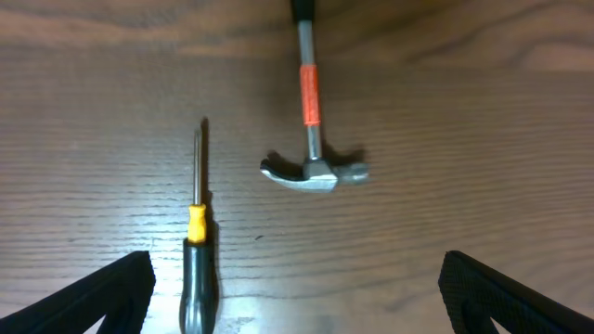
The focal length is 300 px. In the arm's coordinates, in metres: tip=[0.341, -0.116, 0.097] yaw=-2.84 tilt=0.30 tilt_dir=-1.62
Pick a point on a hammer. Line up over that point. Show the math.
Hammer: at (322, 175)
Spot straight below the gripper: (277, 194)
Error right in the image ≈ 0.027 m
Error up in the image ≈ 0.016 m
Image right, in the arm's axes = (cos(yaw), sin(yaw)) = (cos(-2.84), sin(-2.84)) = (-0.955, -0.297)
Image up, in the arm's axes = (-sin(yaw), cos(yaw)) = (0.297, -0.955)
Move = error right * image right + error up * image up = 0.027 * (-0.955, -0.297) + 0.016 * (0.297, -0.955) = (-0.021, -0.023) m
Target = tip + move = (0.341, -0.116) + (-0.021, -0.023) = (0.320, -0.139) m
Length of the move = sqrt((-0.021)^2 + (-0.023)^2) = 0.031 m
Already lined up (within 0.02 m)? 0.031 >= 0.02, so no
